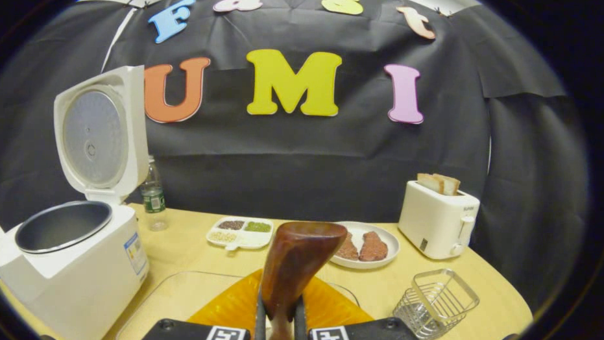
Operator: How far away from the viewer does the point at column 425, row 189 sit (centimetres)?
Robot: 46.3
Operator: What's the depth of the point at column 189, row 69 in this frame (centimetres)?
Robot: 64.9
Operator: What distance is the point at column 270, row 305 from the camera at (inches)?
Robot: 3.2
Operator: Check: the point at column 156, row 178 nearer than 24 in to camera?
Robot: Yep.
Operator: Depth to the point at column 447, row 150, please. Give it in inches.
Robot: 32.2
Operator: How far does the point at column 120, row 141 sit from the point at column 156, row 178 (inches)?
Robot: 10.9
